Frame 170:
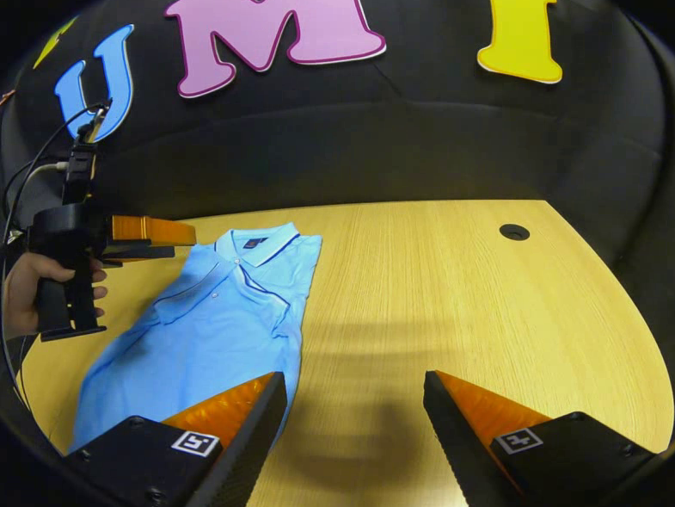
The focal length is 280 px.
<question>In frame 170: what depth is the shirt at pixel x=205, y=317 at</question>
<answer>343 mm</answer>
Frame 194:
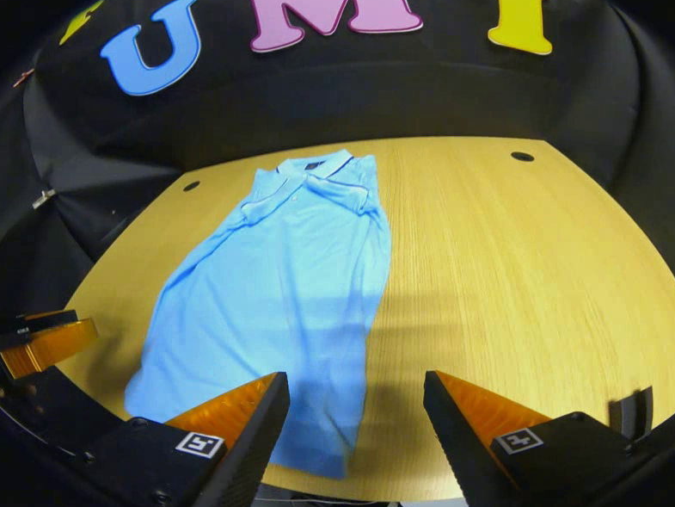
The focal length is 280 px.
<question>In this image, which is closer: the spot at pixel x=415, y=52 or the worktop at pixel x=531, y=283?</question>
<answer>the worktop at pixel x=531, y=283</answer>
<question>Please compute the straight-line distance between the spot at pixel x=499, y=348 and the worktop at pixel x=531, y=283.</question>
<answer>95 mm</answer>
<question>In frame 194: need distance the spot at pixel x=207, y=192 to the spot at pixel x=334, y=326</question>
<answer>522 mm</answer>
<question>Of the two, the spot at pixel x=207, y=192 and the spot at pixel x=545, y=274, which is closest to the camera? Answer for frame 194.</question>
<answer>the spot at pixel x=545, y=274</answer>
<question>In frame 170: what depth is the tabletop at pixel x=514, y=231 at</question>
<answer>373 mm</answer>
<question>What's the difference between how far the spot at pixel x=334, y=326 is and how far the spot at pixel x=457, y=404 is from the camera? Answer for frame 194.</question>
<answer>160 mm</answer>
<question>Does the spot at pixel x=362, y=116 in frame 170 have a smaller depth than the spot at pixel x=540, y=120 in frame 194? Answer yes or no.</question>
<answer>yes</answer>
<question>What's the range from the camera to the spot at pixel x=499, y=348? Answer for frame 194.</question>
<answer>200 mm</answer>
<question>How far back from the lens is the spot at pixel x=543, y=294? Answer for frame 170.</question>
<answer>258 mm</answer>
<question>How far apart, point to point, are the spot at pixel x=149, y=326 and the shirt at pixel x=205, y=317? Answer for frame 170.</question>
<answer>100 mm</answer>
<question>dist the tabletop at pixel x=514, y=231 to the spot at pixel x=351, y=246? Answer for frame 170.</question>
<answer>265 mm</answer>
